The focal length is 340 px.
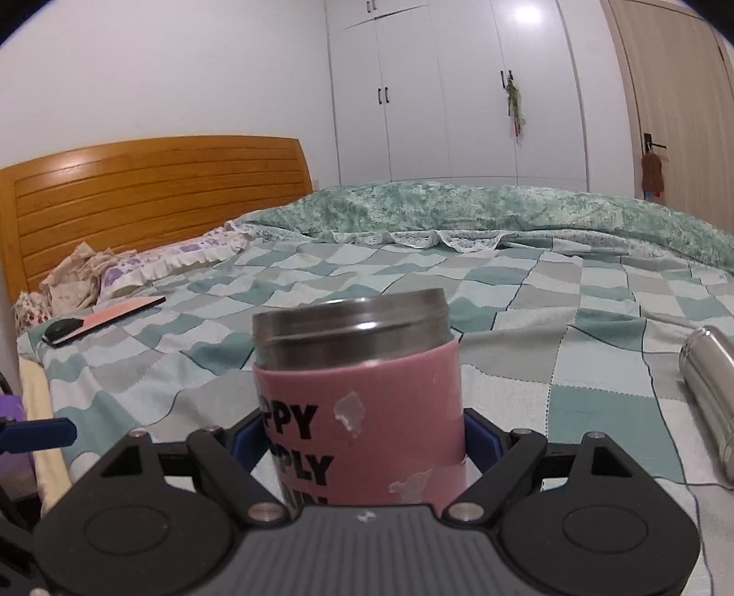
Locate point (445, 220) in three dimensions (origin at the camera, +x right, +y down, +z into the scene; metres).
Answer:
(0.225, -0.320, 0.928)

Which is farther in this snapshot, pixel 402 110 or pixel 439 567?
pixel 402 110

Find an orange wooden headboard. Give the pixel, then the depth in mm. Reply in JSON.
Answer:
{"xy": [152, 201], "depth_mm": 1176}

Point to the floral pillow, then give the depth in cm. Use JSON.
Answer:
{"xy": [174, 261], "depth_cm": 91.5}

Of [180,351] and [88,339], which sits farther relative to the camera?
[88,339]

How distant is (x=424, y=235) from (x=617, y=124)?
5.263 ft

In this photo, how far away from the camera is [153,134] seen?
3.765 feet

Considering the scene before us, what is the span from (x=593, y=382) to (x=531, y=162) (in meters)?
1.910

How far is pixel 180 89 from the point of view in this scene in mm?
1182

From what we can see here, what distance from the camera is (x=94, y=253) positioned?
33.08 inches

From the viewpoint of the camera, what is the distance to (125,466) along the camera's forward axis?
2.72 inches

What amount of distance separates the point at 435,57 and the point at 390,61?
336 millimetres

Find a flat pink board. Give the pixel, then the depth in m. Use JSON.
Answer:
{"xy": [114, 314], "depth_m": 0.587}

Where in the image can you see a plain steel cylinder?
(710, 399)

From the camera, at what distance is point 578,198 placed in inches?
29.82

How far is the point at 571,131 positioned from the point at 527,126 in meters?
0.269

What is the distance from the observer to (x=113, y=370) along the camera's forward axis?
0.335m

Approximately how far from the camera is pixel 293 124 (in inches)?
74.54

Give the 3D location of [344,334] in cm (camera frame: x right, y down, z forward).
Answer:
(-0.6, 0.1, 9.2)

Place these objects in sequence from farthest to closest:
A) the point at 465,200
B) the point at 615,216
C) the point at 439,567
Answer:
the point at 465,200 → the point at 615,216 → the point at 439,567

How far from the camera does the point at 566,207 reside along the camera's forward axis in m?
0.754
